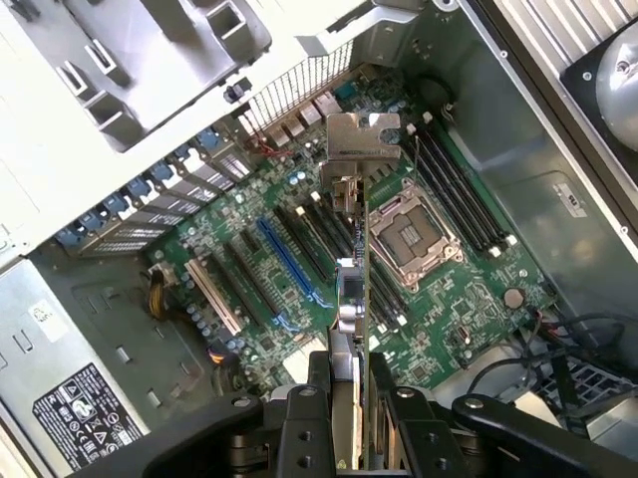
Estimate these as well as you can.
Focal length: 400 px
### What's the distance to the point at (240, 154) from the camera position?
Approx. 32.3 centimeters

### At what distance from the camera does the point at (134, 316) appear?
Approx. 32.4 centimeters

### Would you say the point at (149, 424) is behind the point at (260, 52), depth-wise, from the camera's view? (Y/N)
N

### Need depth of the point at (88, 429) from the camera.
Approx. 25.4 centimeters

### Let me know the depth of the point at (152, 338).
Approx. 32.8 centimeters

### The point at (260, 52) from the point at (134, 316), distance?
Approx. 29.3 centimeters

